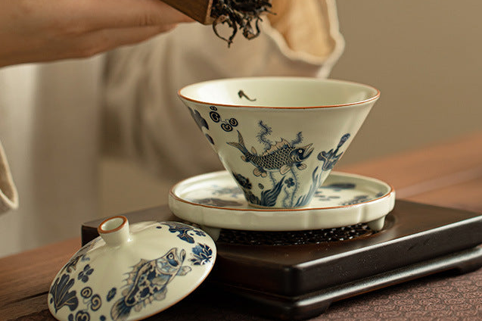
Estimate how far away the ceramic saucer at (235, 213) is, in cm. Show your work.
Opposite edges: (169, 201), (394, 201)
Actual span ~ 11.9 cm
Span in pixels = 394 - 169 = 225 px
Focal length ~ 1820 px
Distance from the camera = focal length * actual span / span in pixels = 1820 * 11.9 / 225 = 96.3 cm
